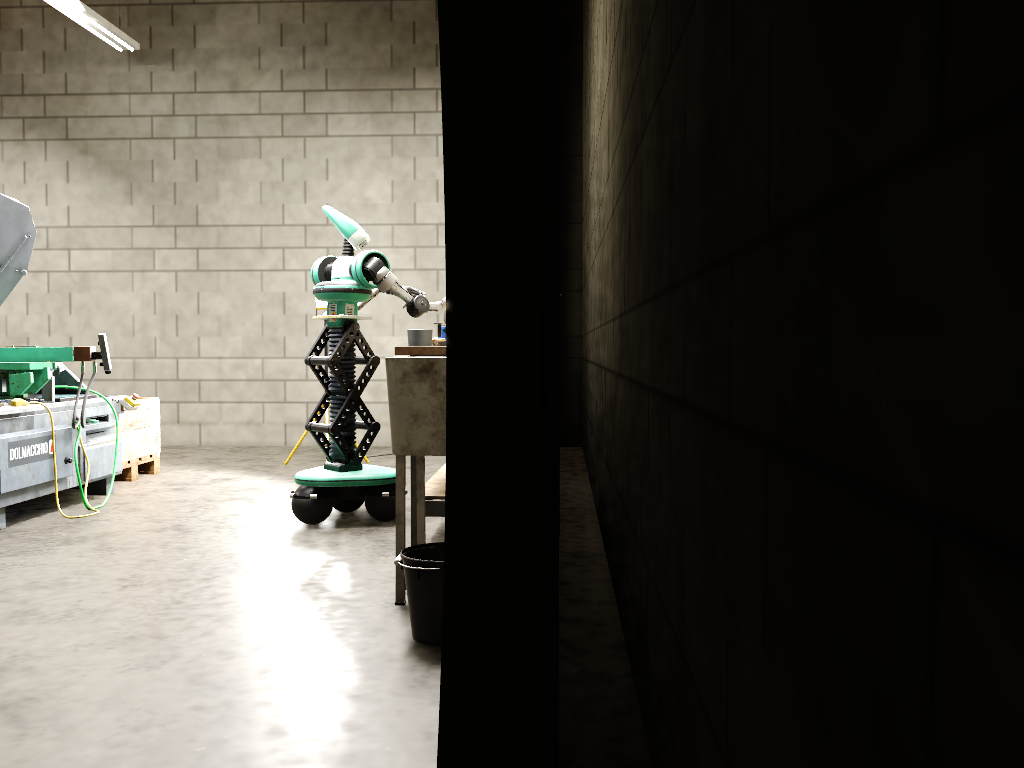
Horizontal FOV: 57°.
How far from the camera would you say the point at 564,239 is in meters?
8.346

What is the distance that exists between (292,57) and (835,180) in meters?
8.513

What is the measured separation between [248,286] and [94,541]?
451.1 centimetres

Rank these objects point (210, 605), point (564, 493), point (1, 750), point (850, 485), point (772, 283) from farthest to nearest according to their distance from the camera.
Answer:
point (564, 493) > point (210, 605) > point (1, 750) > point (772, 283) > point (850, 485)

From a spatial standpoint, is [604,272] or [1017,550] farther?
[604,272]

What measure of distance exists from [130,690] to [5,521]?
8.754ft

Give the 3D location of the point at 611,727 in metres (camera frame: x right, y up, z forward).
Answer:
(0.234, -0.808, 2.200)

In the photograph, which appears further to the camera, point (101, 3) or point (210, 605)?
point (101, 3)

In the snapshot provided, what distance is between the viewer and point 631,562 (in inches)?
101.91

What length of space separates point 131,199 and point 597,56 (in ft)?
17.315

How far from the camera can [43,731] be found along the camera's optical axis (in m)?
2.179

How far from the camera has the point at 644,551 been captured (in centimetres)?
219.1

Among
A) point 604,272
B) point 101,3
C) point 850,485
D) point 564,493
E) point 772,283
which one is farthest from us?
point 101,3

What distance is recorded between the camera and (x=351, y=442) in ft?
15.752

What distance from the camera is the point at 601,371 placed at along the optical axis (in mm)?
4482

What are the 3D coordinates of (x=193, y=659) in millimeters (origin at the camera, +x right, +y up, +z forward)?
(-913, -790, 2683)

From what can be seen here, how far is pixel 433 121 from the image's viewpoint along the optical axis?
836.5 cm

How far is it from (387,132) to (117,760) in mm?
7071

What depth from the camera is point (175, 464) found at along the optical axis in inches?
282.84

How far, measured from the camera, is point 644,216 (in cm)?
220.0

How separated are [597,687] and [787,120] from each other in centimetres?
193.8

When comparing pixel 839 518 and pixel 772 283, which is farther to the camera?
pixel 772 283

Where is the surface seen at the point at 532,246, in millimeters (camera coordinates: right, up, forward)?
(2, 12, 82)
